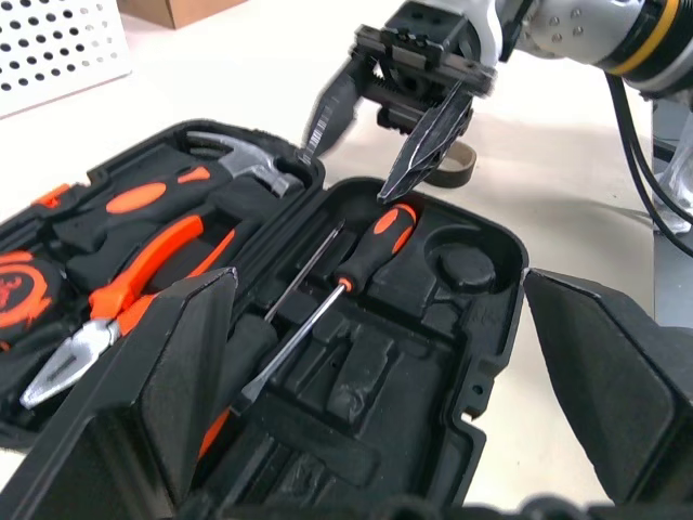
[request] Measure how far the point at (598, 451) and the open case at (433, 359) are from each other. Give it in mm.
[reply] I'd say 158 mm.
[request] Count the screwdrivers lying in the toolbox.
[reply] There are two screwdrivers.
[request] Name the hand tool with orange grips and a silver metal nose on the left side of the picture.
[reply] A pair of pliers
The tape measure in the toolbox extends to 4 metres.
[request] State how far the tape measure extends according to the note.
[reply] 4 metres
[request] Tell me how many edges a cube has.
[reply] A cube has twelve edges.
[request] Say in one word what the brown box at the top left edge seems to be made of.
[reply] Cardboard
